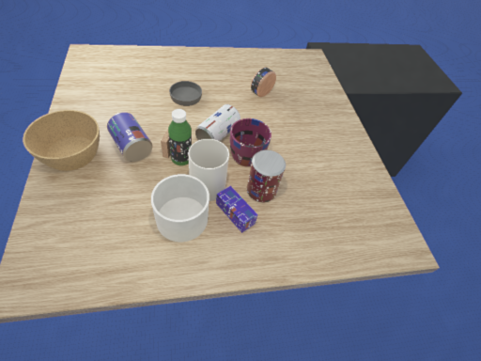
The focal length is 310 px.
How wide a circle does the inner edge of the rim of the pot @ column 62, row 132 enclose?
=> ~151 mm.
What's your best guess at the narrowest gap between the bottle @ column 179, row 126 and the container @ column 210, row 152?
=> ~42 mm.
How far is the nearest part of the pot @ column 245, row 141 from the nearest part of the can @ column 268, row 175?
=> ~29 mm.
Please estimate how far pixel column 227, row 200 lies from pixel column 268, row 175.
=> ~106 mm.
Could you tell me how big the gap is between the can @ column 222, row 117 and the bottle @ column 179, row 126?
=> ~39 mm.
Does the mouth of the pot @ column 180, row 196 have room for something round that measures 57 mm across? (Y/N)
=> Y.
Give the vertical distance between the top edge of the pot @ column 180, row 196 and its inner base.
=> ~79 mm.
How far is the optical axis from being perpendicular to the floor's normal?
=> ~52°.
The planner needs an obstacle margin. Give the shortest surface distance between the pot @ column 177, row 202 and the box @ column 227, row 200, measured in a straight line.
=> ~28 mm.
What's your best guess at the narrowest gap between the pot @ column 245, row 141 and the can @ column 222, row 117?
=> ~25 mm.
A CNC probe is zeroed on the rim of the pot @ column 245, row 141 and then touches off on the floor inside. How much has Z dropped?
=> ~83 mm.
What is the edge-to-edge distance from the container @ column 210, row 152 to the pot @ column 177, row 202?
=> ~6 mm.
